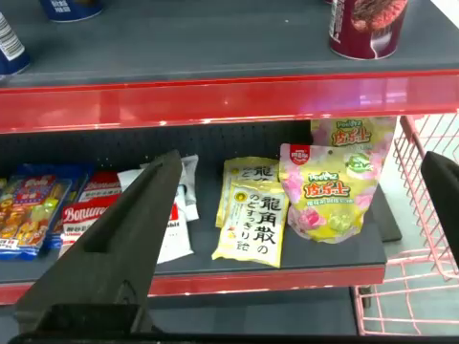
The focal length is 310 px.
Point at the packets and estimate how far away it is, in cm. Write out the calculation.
Location: (250, 220)
Opposite edges: (225, 218), (283, 226)
Apparent size = √((283 − 225)² + (226 − 218)²) = 59 px
Actual size ≈ 12.0 cm
Depth = focal length × actual size / apparent size = 310 × 12.0 / 59 = 63.1 cm
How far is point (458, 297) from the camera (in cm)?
106.6
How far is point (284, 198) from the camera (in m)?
0.68
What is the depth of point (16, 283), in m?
0.59
